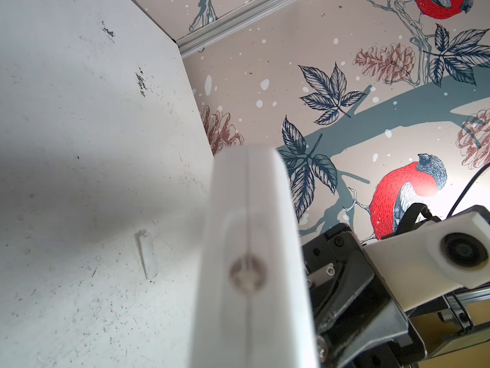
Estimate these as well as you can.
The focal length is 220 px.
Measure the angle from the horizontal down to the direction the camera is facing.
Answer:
14 degrees.
